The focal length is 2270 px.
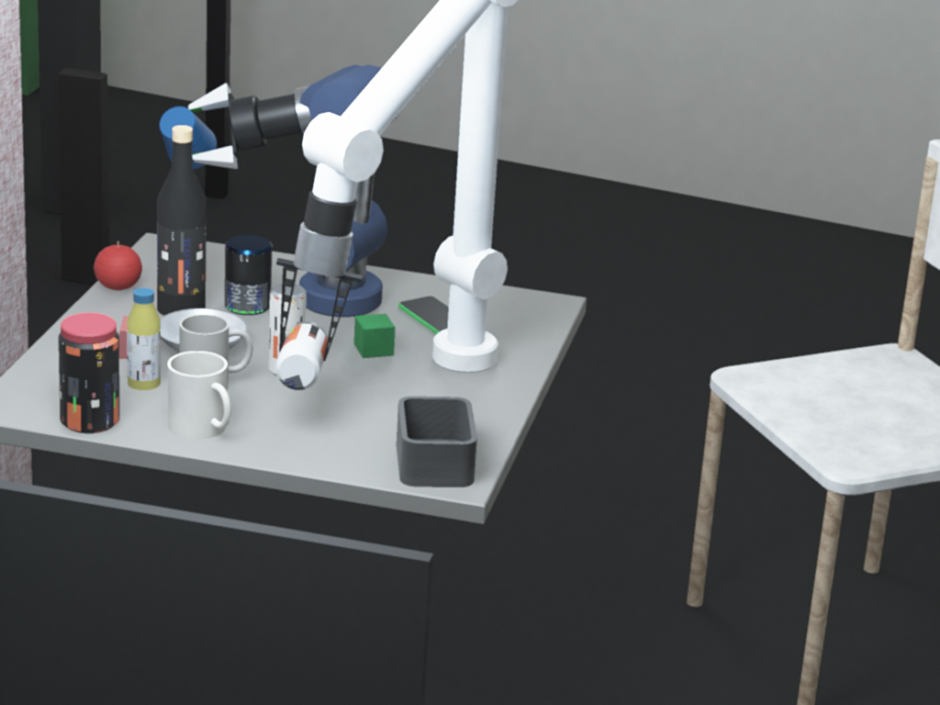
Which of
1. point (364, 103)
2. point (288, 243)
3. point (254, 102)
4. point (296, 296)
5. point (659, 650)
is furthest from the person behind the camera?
point (288, 243)

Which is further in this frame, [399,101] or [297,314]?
[297,314]

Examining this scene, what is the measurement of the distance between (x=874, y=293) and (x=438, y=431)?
8.169 ft

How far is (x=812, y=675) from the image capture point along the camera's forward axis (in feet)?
12.313

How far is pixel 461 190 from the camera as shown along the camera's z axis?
3.336 meters

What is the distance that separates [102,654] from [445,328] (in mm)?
928

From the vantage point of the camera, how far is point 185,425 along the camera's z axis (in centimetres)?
317.7

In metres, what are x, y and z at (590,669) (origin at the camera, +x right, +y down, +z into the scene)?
(0.207, 0.545, 3.893)

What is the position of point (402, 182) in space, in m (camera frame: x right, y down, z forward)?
(-0.178, -0.448, 5.967)

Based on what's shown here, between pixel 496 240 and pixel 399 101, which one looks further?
pixel 496 240

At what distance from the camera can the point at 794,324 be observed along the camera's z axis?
527.5 centimetres

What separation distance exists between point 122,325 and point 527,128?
2840mm

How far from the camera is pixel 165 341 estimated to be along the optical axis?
340.1 centimetres

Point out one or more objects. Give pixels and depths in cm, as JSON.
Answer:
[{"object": "block", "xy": [374, 335], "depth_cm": 344.5}]

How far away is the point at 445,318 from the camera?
359.1 centimetres

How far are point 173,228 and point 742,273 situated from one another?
2.340 metres

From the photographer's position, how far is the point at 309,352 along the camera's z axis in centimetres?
314.1

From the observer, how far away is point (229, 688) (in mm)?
2820
